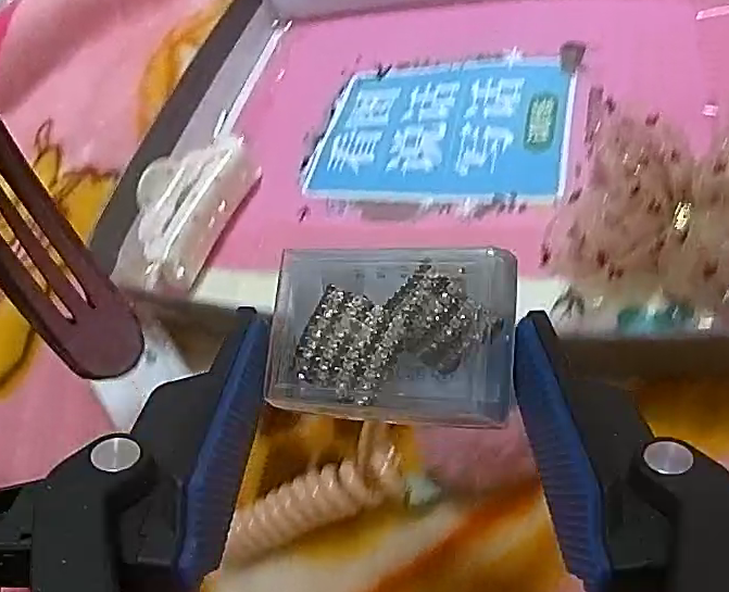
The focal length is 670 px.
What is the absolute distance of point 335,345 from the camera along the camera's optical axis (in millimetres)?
123

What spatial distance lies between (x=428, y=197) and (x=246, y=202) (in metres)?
0.097

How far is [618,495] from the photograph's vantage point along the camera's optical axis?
7.8 centimetres

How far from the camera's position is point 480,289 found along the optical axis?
0.377 ft

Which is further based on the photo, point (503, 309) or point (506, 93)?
point (506, 93)

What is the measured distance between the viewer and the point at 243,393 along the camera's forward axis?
104 mm

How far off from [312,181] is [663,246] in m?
0.173

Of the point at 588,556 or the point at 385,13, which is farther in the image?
the point at 385,13

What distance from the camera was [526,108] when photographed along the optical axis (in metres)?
0.290

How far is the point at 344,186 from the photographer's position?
30.9cm

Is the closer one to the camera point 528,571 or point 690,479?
point 690,479

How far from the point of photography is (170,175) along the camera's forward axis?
316mm

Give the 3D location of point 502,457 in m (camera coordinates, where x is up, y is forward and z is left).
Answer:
(-0.050, 0.197, -0.041)

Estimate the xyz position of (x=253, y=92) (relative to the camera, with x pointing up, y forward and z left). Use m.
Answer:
(0.119, 0.380, 0.067)

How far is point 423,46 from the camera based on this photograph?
345 mm

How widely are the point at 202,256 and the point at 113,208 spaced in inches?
2.12

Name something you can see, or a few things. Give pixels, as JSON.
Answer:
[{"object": "frilly beige speckled hair tie", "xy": [680, 200]}, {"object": "peach spiral coil tie", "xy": [311, 499]}]

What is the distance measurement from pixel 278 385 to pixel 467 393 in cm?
3.6
